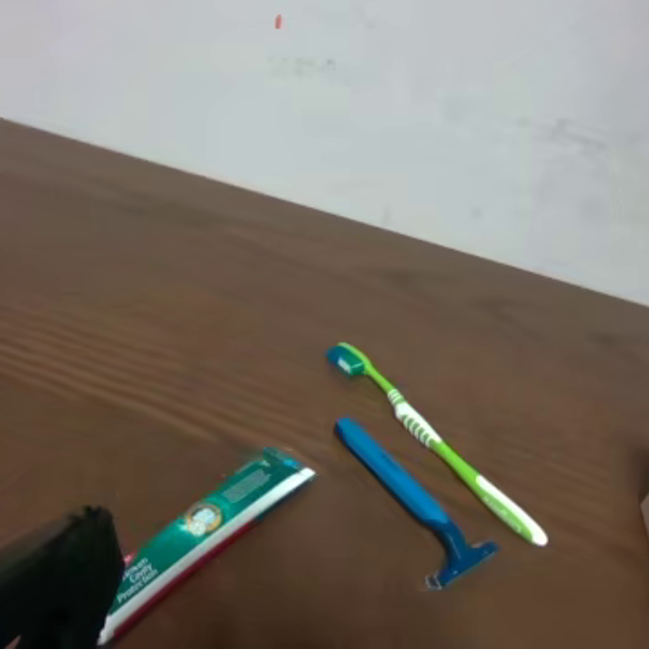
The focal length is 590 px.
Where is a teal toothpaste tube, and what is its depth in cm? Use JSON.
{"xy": [267, 478], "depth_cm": 29.5}
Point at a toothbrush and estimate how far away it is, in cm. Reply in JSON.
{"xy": [348, 359], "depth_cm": 39.9}
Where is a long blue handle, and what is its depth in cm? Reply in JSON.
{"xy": [365, 447], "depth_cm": 33.0}
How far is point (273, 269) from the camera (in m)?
0.497
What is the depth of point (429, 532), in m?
0.307
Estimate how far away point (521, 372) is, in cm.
45.7
